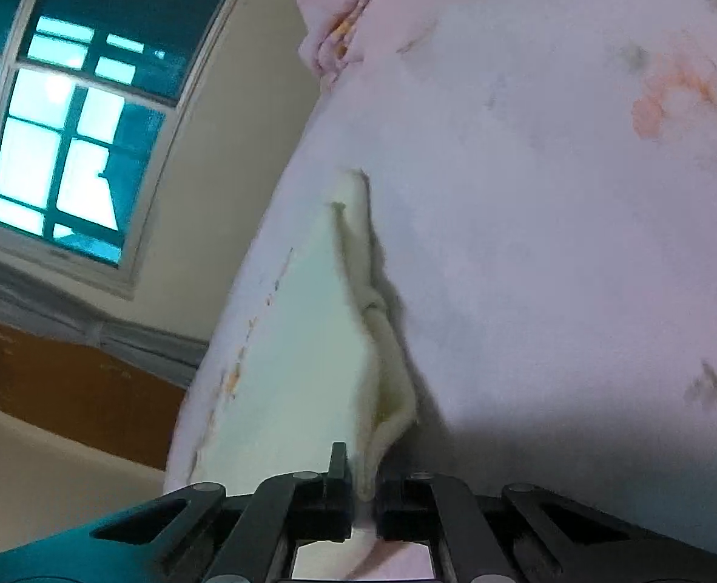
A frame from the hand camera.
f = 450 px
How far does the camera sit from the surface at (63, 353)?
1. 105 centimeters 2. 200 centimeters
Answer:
2. 200 centimeters
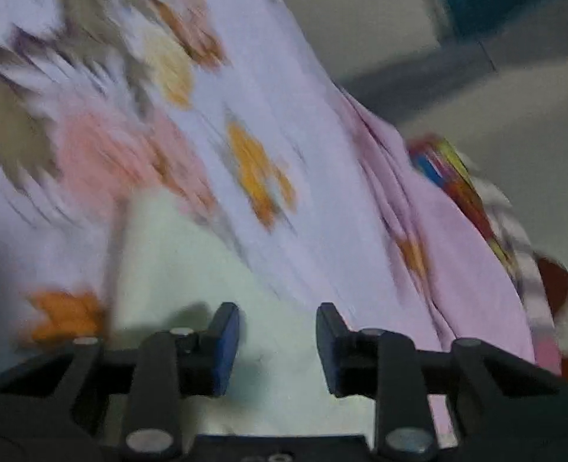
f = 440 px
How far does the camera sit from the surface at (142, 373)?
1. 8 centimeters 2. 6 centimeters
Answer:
1. 8 centimeters
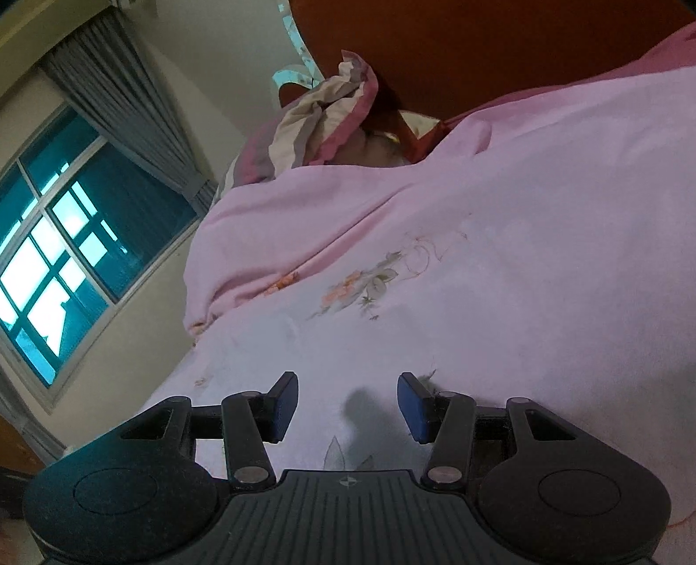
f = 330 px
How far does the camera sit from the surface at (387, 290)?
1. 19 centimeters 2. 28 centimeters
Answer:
2. 28 centimeters
